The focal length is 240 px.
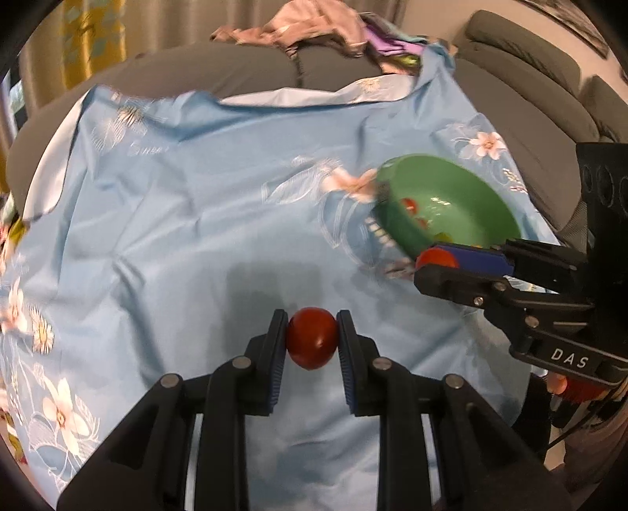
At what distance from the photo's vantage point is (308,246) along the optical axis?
276mm

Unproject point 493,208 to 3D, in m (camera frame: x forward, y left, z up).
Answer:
(0.288, -0.273, 0.075)

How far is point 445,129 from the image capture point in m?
0.567

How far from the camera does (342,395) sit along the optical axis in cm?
18.3

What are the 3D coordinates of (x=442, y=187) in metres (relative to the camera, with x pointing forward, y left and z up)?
(0.333, -0.203, 0.111)

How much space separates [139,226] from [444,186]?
1.427 ft

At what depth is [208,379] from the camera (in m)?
0.072

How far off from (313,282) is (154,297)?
0.570 ft

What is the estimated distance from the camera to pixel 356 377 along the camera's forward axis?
0.240 feet

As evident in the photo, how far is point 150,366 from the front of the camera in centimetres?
15.8

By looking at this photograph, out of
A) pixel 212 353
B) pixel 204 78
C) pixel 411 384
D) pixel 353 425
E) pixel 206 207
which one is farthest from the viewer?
pixel 204 78

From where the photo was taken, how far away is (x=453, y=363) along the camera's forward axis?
0.585 ft

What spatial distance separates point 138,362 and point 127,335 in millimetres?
28

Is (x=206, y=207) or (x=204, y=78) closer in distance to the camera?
(x=206, y=207)

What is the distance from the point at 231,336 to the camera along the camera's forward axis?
0.673 ft

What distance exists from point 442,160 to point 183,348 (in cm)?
40.9

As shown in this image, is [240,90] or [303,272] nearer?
[303,272]

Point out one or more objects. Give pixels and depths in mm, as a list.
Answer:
- green bowl (397, 228): 245 mm
- red tomato (311, 339): 105 mm
- grey sofa (235, 66): 380 mm
- blue floral cloth (176, 235): 233 mm
